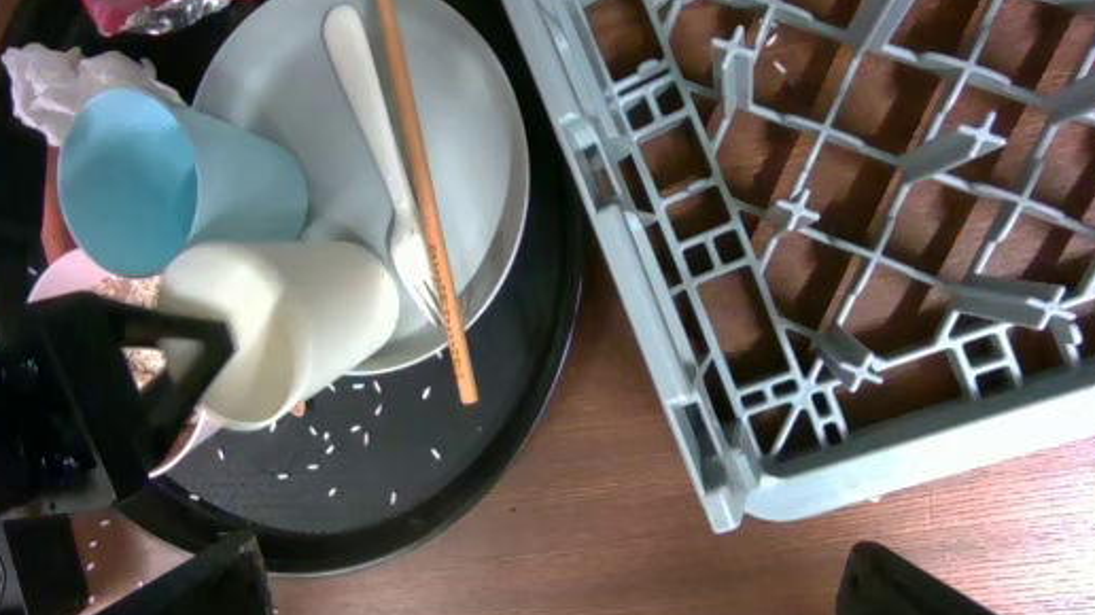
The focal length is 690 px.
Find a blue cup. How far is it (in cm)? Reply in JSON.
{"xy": [175, 179], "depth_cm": 29.3}
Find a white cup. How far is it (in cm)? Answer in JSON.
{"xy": [302, 295], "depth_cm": 27.8}
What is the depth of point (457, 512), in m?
0.331
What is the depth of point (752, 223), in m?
0.293
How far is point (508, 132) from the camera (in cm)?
31.6
